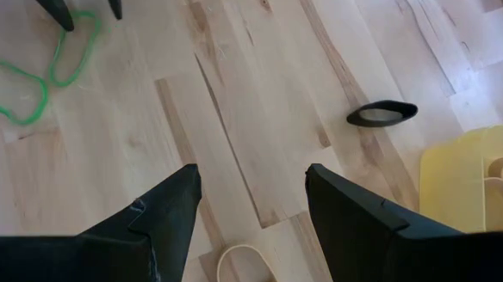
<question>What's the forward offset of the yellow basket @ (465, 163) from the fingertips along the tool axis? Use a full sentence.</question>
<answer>Along where the gripper points, the separation between its tips and the yellow basket @ (465, 163) is 9.6 centimeters.</answer>
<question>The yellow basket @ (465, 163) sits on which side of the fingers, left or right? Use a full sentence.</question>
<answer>Aligning the TCP with the yellow basket @ (465, 163) requires a shift to the right.</answer>
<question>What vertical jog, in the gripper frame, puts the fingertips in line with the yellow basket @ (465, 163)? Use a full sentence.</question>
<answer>The up/down move of the end effector in its own frame that lines it up with the yellow basket @ (465, 163) is 4.4 centimeters down.</answer>
